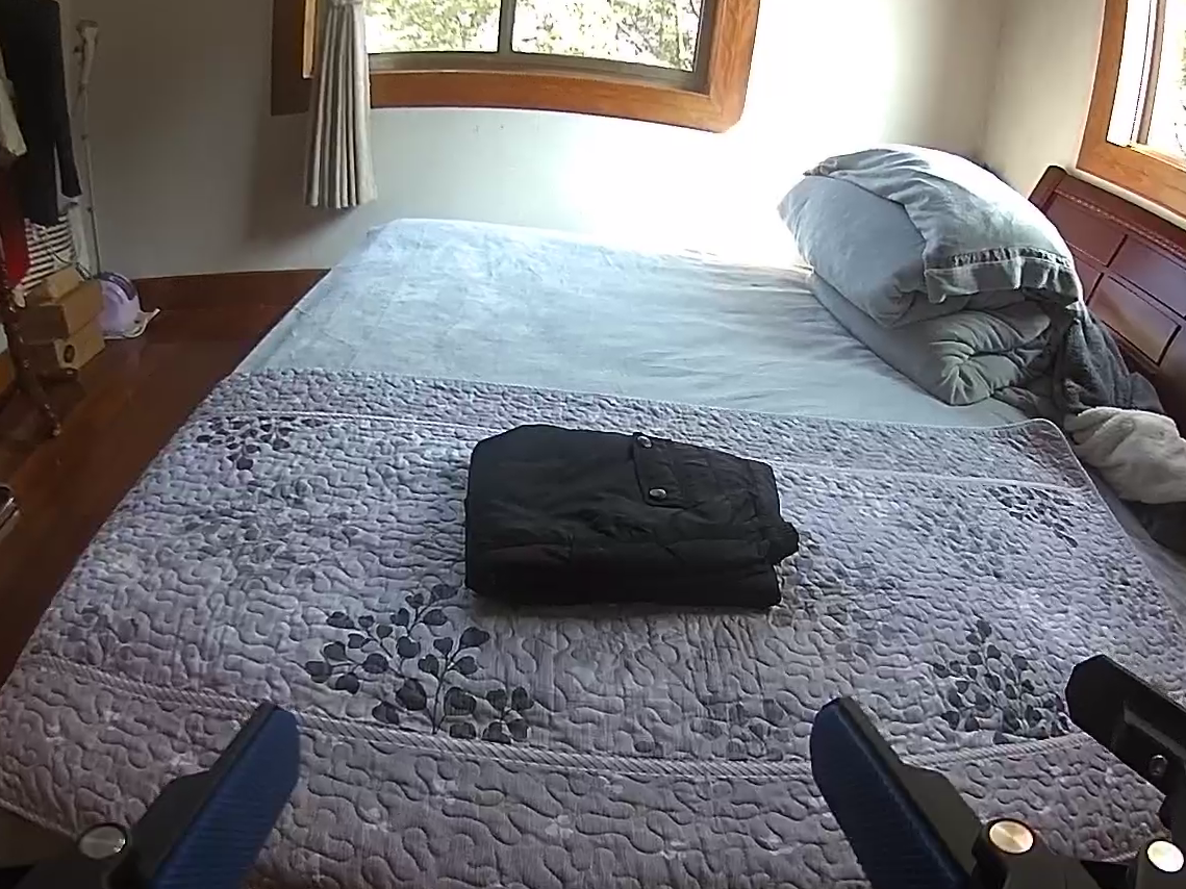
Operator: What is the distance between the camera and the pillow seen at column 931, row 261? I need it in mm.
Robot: roughly 1025 millimeters
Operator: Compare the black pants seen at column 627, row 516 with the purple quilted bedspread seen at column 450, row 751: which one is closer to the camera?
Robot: the purple quilted bedspread
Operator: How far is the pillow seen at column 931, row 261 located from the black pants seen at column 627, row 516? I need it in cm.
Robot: roughly 93.4 centimeters
